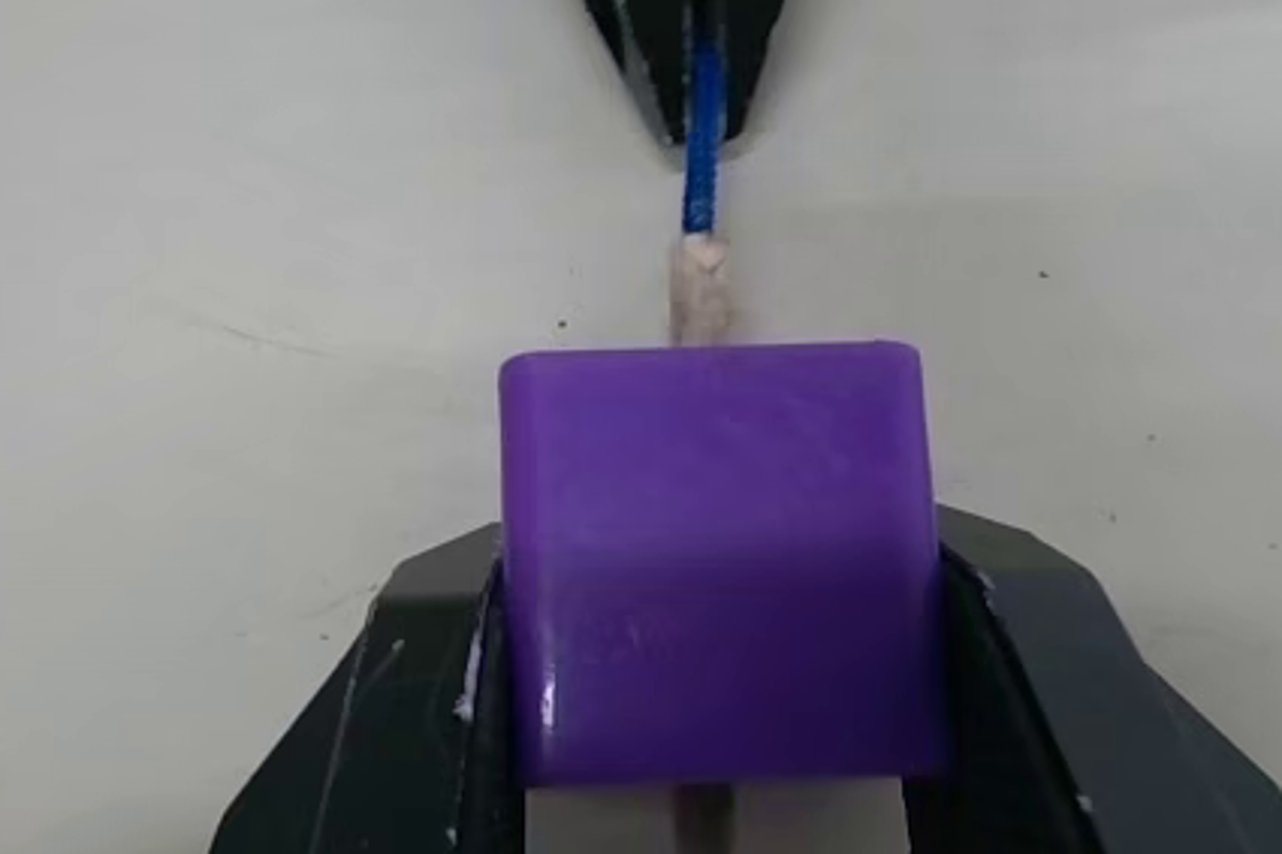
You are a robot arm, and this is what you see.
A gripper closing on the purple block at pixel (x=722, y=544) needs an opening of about three centimetres.
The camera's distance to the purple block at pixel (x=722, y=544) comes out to eight centimetres.
